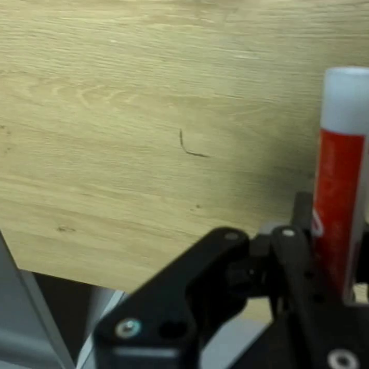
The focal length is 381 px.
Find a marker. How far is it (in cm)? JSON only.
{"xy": [345, 172], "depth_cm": 11.9}
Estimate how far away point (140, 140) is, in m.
0.386
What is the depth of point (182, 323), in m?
0.088
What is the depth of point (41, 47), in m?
0.349
